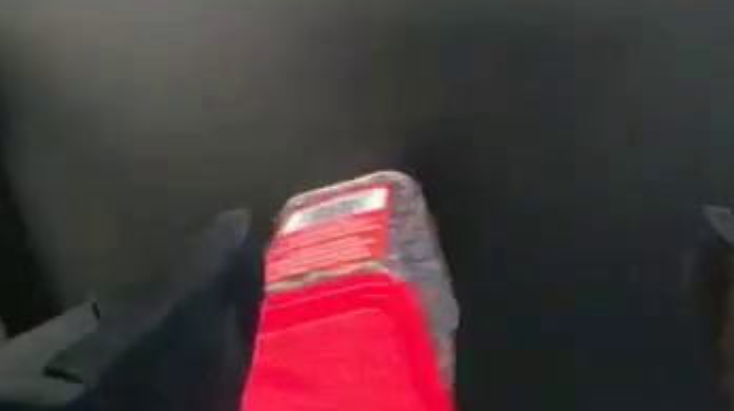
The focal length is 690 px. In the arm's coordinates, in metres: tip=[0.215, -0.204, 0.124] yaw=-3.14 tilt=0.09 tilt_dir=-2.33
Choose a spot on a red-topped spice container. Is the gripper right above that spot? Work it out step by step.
Red-topped spice container: pixel (353, 363)
Where the gripper would land: (419, 79)
Offset right in the picture: about -0.022 m
Offset up in the picture: about -0.052 m
Picture right, in the arm's axes = (cos(yaw), sin(yaw)) = (cos(-3.14), sin(-3.14)) = (-1.000, -0.002)
Picture up, in the arm's axes = (-sin(yaw), cos(yaw)) = (0.002, -1.000)
Move = offset right * picture right + offset up * picture up = -0.022 * (-1.000, -0.002) + (-0.052) * (0.002, -1.000) = (0.022, 0.052) m
Goal = tip + move = (0.215, -0.204) + (0.022, 0.052) = (0.237, -0.152) m
Distance to move = sqrt(0.022^2 + 0.052^2) = 0.056 m
Lined up (within 0.02 m)? 0.056 >= 0.02, so no
